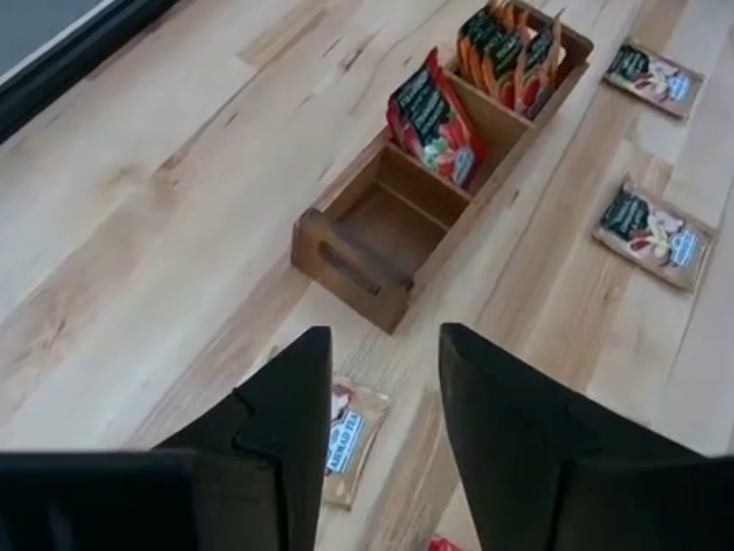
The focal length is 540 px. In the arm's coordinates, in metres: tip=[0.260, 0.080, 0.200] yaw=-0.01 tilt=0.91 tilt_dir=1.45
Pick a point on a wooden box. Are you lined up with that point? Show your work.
Wooden box: pixel (357, 245)
Spot straight below the gripper: (308, 496)
Error right in the picture ≈ 0.017 m
Error up in the picture ≈ 0.112 m
Picture right, in the arm's axes = (cos(yaw), sin(yaw)) = (cos(-0.01), sin(-0.01)) = (1.000, -0.010)
Picture up, in the arm's axes = (-sin(yaw), cos(yaw)) = (0.010, 1.000)
Move = error right × picture right + error up × picture up = 0.017 × (1.000, -0.010) + 0.112 × (0.010, 1.000) = (0.018, 0.112) m
Goal = tip + move = (0.260, 0.080) + (0.018, 0.112) = (0.278, 0.192) m
Length of the move = √(0.018² + 0.112²) = 0.113 m
Lined up (within 0.02 m)? 0.113 ≥ 0.02, so no
